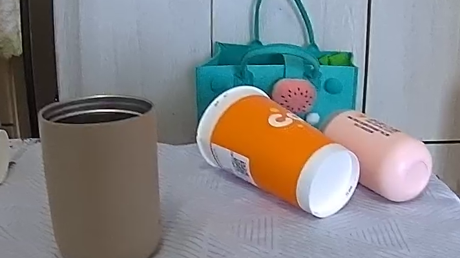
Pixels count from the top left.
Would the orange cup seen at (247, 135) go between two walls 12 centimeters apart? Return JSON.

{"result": true}

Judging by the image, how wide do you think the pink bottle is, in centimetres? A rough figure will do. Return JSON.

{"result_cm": 6}

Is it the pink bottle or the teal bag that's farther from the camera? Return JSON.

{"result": "teal bag"}

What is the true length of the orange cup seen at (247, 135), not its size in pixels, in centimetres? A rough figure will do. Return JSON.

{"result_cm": 15}

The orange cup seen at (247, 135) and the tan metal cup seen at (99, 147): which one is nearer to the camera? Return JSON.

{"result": "tan metal cup"}

